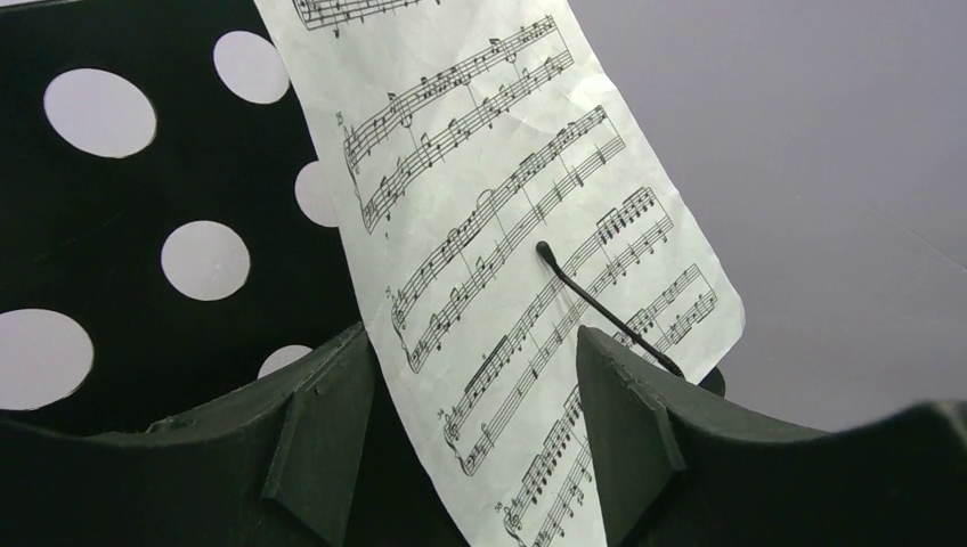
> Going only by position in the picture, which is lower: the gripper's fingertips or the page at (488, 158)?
the gripper's fingertips
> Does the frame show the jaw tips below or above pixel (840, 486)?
above
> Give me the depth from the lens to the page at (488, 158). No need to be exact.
208 mm
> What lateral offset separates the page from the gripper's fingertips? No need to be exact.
right 5 mm
